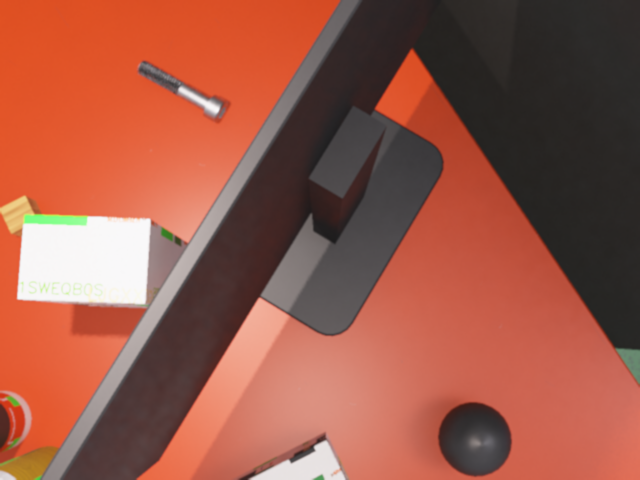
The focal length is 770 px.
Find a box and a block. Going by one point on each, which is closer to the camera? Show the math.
Box: pixel (95, 260), depth ≈ 57.4 cm
Block: pixel (17, 213), depth ≈ 73.8 cm
Compare the depths: 57.4 < 73.8
Closer: box
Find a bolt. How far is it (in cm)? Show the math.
Location: (185, 91)
Edge pixels: (139, 65), (224, 113)
Apparent size = √((224 - 139)² + (113 - 65)²) = 98 px
Physical size ≈ 9.9 cm
Depth = focal length × physical size / apparent size = 770 × 9.9 / 98 = 77.8 cm
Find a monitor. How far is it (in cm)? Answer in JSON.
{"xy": [262, 232], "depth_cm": 44.0}
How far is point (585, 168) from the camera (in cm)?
101.3
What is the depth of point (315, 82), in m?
0.333
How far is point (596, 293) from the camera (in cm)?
124.5
